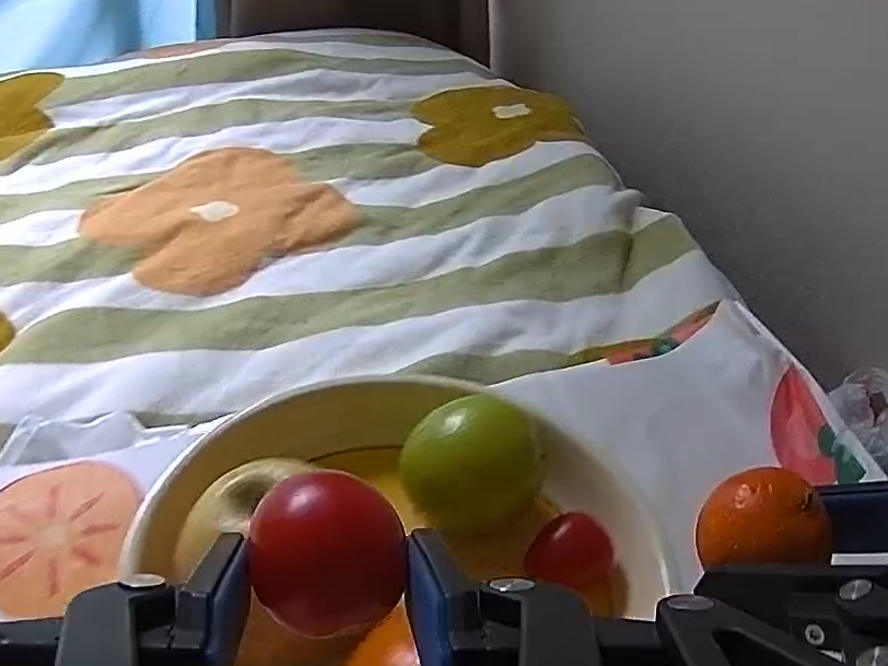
Cutting a taut straight cable from the camera to each object, which object, the small red tomato at (328, 545) or the green fruit at (474, 460), gets the shorter cable?
Answer:
The small red tomato
If the camera image is displayed rotated a half-turn, which side, left or right, would the small red tomato at (328, 545) be on relative to the green fruit at (474, 460)?
Answer:
Right
For the green fruit at (474, 460) to have a larger x coordinate than the small red tomato at (328, 545), which way must the x-axis increase across the image: left or right?
Answer:
Right
Suppose someone insists the green fruit at (474, 460) is not farther from the camera than the small red tomato at (328, 545). Are they wrong or right?
Answer:
Wrong
